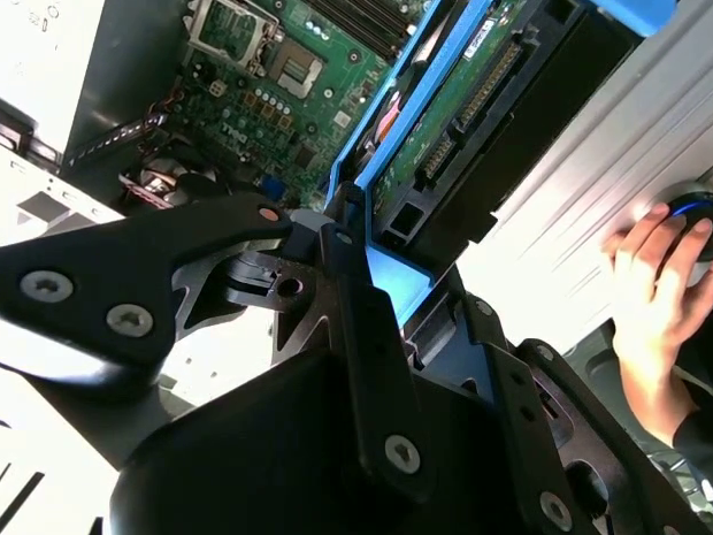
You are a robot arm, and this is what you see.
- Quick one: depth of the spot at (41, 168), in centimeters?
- 31.4 cm
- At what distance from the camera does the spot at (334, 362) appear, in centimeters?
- 8.2 cm
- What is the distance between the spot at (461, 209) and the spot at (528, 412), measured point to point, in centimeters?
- 5.6 cm
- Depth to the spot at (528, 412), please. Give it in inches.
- 3.5 in
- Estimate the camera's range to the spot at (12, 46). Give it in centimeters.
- 27.8 cm
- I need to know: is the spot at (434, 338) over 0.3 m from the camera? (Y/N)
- N
